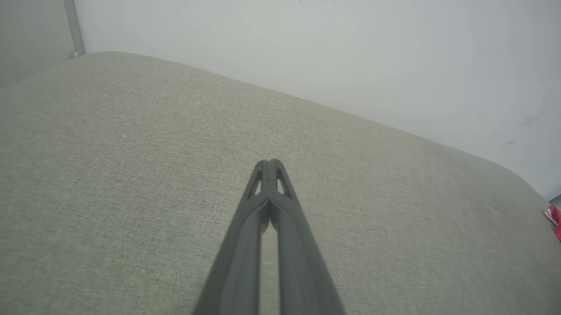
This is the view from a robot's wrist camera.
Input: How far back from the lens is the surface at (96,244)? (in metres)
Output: 0.158
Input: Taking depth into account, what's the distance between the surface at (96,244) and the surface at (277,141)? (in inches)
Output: 8.7
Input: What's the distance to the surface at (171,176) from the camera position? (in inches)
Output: 8.6
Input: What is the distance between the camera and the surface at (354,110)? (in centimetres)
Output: 67.6
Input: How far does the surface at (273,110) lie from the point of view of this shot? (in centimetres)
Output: 38.3
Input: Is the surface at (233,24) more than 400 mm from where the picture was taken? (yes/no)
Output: Yes.
